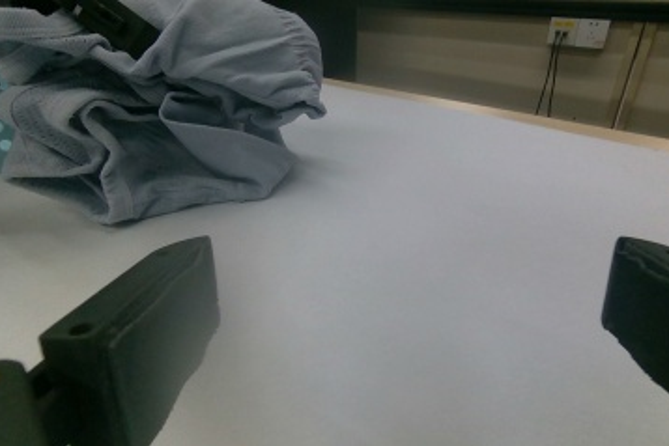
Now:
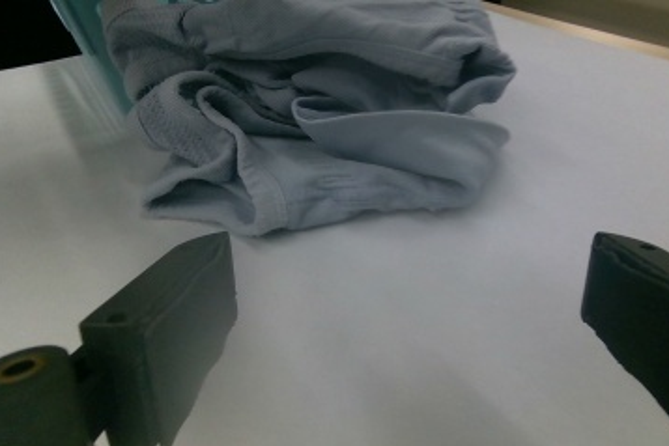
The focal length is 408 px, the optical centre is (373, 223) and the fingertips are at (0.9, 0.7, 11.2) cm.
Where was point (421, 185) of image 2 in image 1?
[231, 186]
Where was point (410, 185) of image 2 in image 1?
[223, 187]
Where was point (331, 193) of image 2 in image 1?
[165, 194]
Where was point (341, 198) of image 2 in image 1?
[172, 198]
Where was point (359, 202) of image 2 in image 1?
[187, 199]
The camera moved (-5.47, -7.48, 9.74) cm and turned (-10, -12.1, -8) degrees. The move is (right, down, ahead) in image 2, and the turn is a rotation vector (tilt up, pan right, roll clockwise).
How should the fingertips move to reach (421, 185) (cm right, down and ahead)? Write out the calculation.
Match in image 1: (231, 186)
Lens distortion: small
Corrected for the turn = (231, 186) rotated by (10, 12.1, 8) degrees = (330, 102)
Parallax in x = 330 - 421 = -91 px
Pixels from centre = 330 - 373 = -43 px
Depth = (focal length · move right - pixels from centre · move ahead) / parallax = (408 · (-5.47) - (-43) · 9.74) / (-91) = (-2231.76 - (-418.82)) / (-91) = -1812.94 / (-91) = 19.9 cm
Right of the camera = (x - centre x) · depth / focal length = (421 - 373) · 19.9 / 408 = 2.3 cm
Down from the camera = (y - centre y) · depth / focal length = (185 - 223) · 19.9 / 408 = -1.9 cm
Offset = (right, down, depth) - fingertips = (2.3, -1.9, 19.9) - (0.9, 0.7, 11.2) = (1.4, -2.6, 8.7) cm
Would closing now pinch that exact spot? no
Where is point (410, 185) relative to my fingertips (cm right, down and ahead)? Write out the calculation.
Match in image 1: (223, 187)
Lens distortion: small
Corrected for the turn = (223, 187) rotated by (10, 12.1, 8) degrees = (323, 103)
Parallax in x = 323 - 410 = -87 px
Pixels from centre = 323 - 373 = -50 px
Depth = (focal length · move right - pixels from centre · move ahead) / parallax = (408 · (-5.47) - (-50) · 9.74) / (-87) = (-2231.76 - (-487)) / (-87) = -1744.76 / (-87) = 20.1 cm
Right of the camera = (x - centre x) · depth / focal length = (410 - 373) · 20.1 / 408 = 1.8 cm
Down from the camera = (y - centre y) · depth / focal length = (185 - 223) · 20.1 / 408 = -1.9 cm
Offset = (right, down, depth) - fingertips = (1.8, -1.9, 20.1) - (0.9, 0.7, 11.2) = (0.9, -2.6, 8.9) cm
Would closing now pinch that exact spot? no
